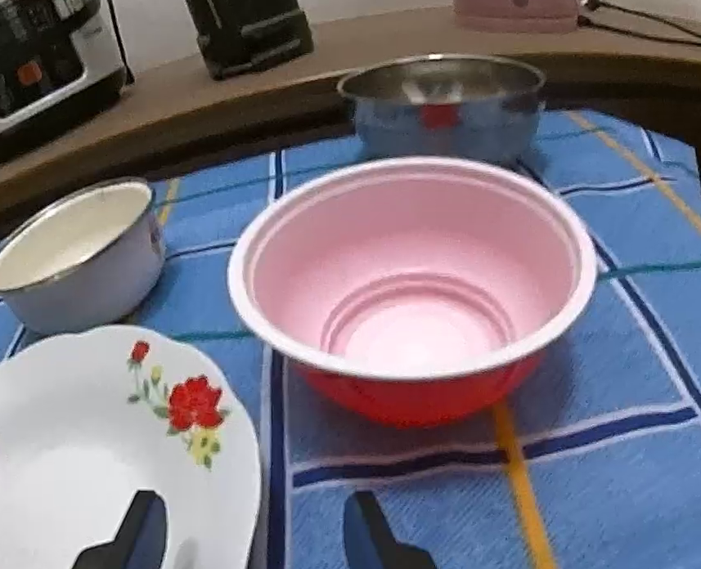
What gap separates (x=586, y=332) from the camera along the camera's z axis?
7.33 inches

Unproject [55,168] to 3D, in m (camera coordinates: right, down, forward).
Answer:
(-0.256, -0.117, 0.388)

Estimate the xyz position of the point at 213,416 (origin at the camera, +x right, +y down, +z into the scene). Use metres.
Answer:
(-0.042, 0.040, 0.146)

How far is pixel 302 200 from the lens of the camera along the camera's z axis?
0.193 metres

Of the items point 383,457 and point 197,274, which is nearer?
point 383,457

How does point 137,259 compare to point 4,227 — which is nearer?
point 137,259

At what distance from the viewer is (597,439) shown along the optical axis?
0.147 meters

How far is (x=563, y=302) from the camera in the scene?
14.3cm

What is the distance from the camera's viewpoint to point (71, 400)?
0.174 meters

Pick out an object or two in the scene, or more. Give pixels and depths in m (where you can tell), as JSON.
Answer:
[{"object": "steel bowl", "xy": [446, 106], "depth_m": 0.243}, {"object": "white enamel bowl", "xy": [78, 253]}]

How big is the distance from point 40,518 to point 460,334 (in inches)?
6.90

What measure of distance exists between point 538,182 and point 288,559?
0.823 ft

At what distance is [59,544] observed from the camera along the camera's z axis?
0.133 m

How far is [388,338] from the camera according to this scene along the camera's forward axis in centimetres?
19.6

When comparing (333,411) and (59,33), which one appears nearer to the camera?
(333,411)

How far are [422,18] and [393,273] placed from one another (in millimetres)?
525

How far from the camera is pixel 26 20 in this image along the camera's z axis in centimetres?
38.0

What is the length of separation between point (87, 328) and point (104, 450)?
8.2 centimetres
